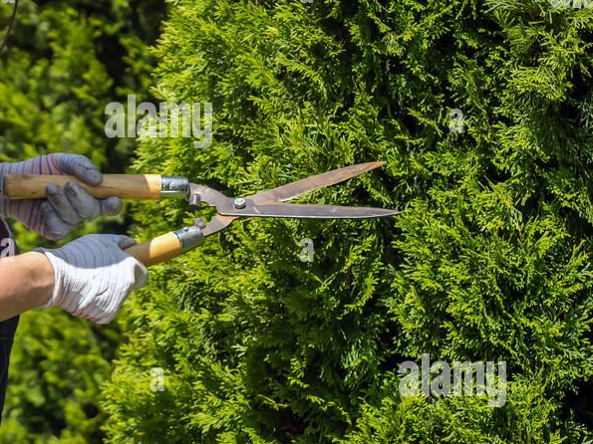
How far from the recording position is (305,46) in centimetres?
342

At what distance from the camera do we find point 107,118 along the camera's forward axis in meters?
4.48

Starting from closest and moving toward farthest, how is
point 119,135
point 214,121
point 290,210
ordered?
point 290,210 → point 214,121 → point 119,135

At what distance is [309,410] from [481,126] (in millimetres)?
930

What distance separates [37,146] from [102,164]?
234 mm

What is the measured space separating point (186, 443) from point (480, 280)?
46.4 inches

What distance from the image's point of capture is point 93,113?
177 inches

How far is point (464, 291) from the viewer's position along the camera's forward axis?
10.7ft

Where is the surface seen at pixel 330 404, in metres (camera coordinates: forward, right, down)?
(3.53, 0.09, 0.48)

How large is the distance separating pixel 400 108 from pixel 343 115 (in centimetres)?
15

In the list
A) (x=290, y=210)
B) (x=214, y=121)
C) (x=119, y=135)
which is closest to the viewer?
(x=290, y=210)

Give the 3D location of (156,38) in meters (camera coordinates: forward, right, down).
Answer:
(4.58, -0.49, -0.65)

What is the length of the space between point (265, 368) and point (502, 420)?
0.69 meters

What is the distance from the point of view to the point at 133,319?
4137 millimetres

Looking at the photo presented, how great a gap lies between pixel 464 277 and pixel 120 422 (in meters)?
1.36

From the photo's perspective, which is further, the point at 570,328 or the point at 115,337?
the point at 115,337

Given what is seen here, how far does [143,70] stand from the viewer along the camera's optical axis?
4568 mm

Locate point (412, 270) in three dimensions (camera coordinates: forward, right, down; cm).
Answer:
(336, 29, 12)

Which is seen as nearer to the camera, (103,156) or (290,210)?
(290,210)

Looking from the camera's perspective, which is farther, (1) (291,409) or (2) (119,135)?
(2) (119,135)

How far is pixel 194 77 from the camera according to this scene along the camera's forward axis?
147 inches

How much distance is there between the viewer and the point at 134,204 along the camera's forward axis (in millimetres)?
4336

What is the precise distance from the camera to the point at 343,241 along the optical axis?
342 cm
